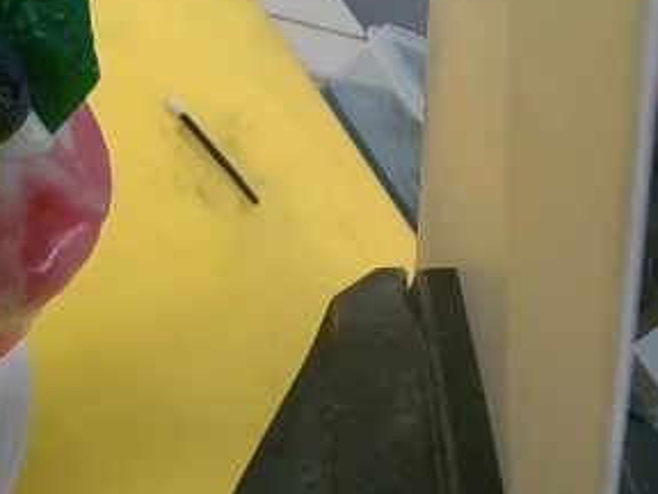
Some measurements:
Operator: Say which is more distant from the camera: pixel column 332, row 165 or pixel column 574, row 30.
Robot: Pixel column 332, row 165, I'd say.
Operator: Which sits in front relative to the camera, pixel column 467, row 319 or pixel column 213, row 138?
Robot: The closer one is pixel column 467, row 319.
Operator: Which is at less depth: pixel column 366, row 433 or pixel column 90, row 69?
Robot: Going with pixel column 366, row 433.
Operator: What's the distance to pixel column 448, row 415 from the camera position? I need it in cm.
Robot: Pixel column 448, row 415 sits about 6.4 centimetres away.
